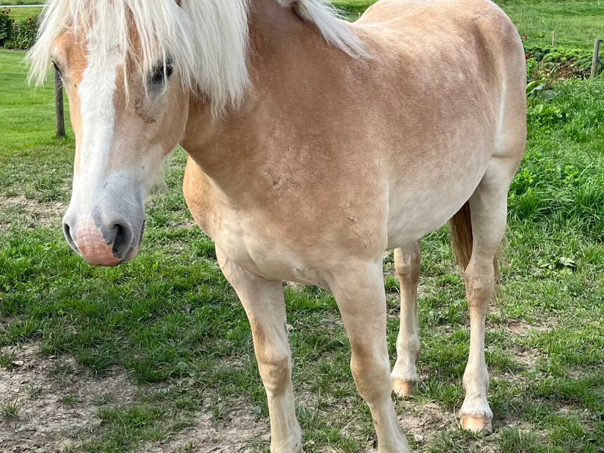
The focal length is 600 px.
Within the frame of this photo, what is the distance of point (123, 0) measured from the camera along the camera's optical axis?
1478 millimetres

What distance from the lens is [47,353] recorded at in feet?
11.4

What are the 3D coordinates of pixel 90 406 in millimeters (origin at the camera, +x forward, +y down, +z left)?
(3064, 918, 1079)

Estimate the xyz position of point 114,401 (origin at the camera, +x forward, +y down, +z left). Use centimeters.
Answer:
(310, 90, 97)

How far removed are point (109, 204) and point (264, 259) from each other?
0.69 meters

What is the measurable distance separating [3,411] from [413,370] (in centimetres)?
210

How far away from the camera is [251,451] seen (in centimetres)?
276

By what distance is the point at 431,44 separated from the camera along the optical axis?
8.64 ft

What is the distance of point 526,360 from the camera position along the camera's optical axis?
11.2 ft

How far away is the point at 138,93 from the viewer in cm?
150

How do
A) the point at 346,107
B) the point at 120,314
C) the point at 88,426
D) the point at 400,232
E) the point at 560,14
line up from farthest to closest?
the point at 560,14, the point at 120,314, the point at 88,426, the point at 400,232, the point at 346,107

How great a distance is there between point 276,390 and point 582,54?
40.7 feet

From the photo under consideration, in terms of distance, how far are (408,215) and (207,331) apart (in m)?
1.84

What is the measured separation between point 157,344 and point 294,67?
218 centimetres

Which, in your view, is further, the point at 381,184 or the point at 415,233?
the point at 415,233

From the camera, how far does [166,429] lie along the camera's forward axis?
114 inches

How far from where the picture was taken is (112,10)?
4.82ft

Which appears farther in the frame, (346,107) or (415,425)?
(415,425)

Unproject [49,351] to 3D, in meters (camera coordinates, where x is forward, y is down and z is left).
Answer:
(3.48, 0.73, 1.47)

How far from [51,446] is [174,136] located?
1.86 meters

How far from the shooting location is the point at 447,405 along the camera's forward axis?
3.08 meters

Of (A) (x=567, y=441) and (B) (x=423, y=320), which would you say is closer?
(A) (x=567, y=441)

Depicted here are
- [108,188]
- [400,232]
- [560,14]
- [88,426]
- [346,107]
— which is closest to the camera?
[108,188]
